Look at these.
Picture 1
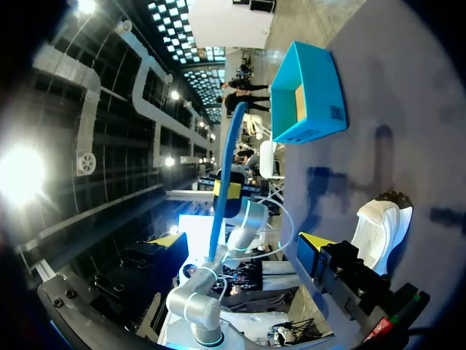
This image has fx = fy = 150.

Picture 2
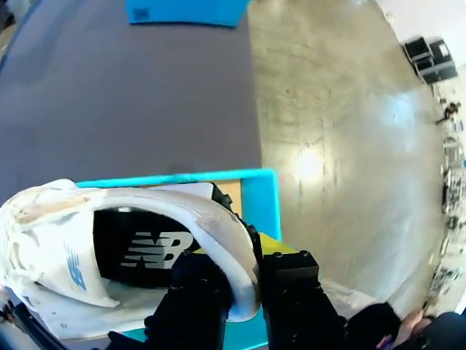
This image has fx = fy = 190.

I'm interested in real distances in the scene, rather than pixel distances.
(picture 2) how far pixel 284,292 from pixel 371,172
I'd say 2.2 meters.
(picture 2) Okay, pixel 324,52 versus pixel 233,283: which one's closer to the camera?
Pixel 233,283 is nearer the lens.
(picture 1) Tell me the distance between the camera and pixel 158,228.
5.9 meters or so.
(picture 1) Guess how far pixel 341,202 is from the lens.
I'd estimate 0.4 meters.
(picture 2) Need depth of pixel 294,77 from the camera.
It's about 1.4 meters away.
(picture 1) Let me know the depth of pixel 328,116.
Close to 0.3 meters.
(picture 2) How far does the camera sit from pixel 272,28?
Somewhere near 1.3 meters.
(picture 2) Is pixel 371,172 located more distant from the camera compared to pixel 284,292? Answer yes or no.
Yes.
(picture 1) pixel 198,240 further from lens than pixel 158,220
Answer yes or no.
No.
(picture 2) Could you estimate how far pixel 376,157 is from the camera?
Close to 1.7 meters.
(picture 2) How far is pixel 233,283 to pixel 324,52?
Approximately 2.2 meters.
